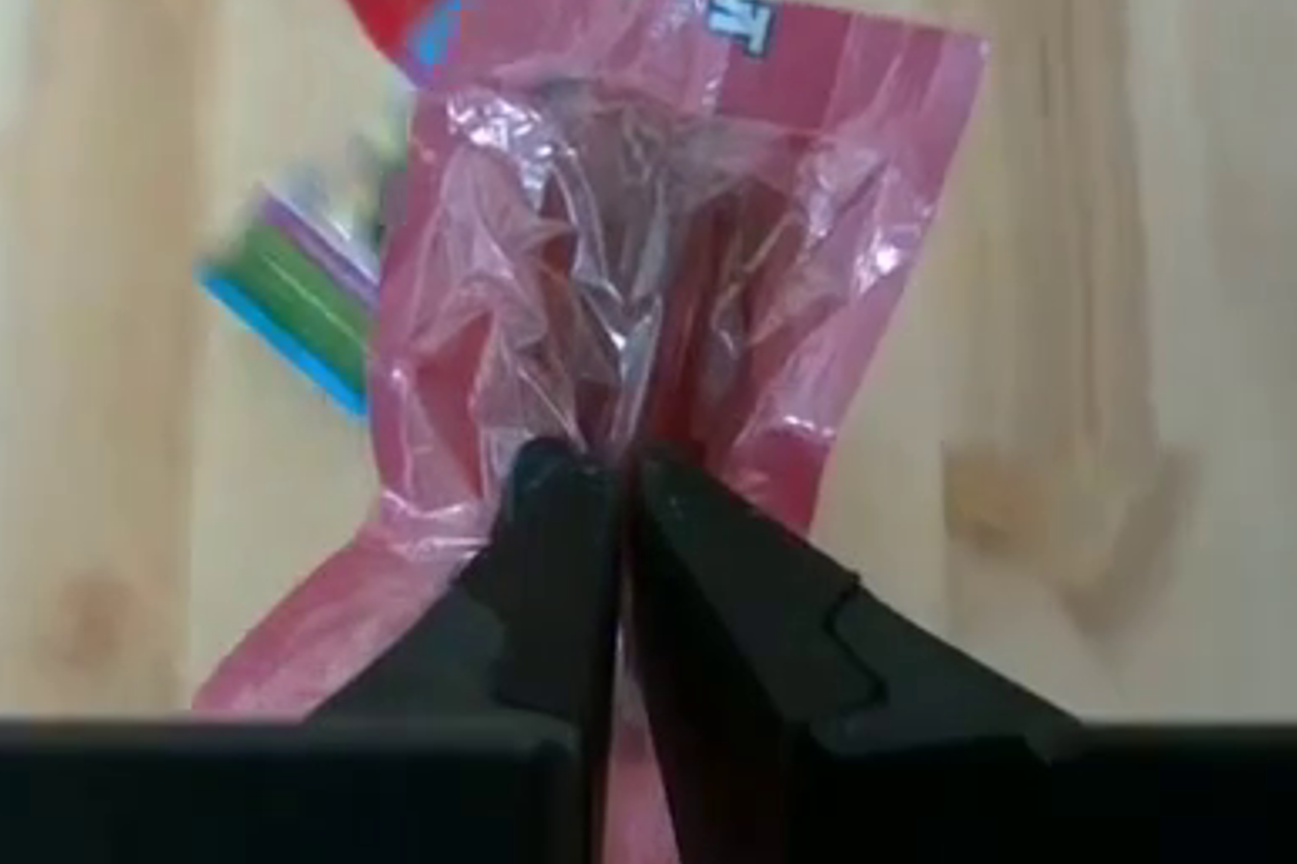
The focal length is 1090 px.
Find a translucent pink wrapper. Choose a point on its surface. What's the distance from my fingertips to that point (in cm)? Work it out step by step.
Where the fingertips would meet: at (624, 493), depth ≈ 11.0 cm
Translucent pink wrapper: at (683, 139), depth ≈ 12.0 cm
Ahead = object depth − fingertip depth = 12.0 − 11.0 = 1.0 cm
Right of the fingertips ≈ 0.8 cm
Down from the fingertips ≈ -3.7 cm
Straight-line distance = √(ahead² + right² + down²) = √(1.0² + 0.8² + (-3.7)²) = 3.9 cm
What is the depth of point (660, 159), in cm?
12.0
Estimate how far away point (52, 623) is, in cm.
20.3
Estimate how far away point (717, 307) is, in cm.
11.5
